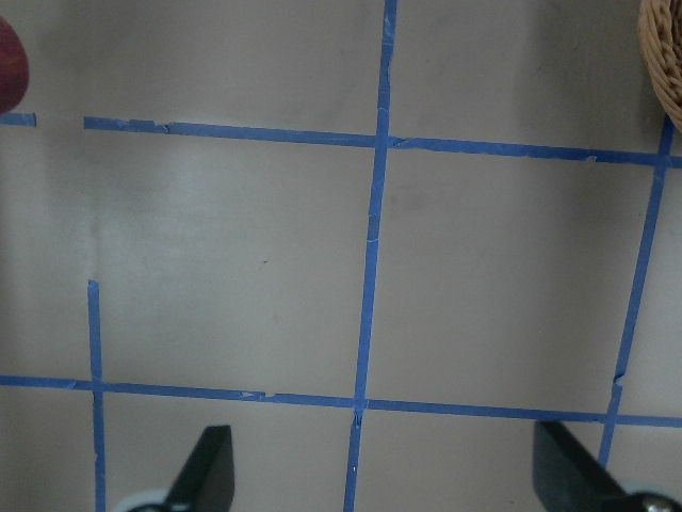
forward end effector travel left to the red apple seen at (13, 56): 0.171 metres
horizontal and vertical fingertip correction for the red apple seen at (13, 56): 0.222 metres left and 0.167 metres up
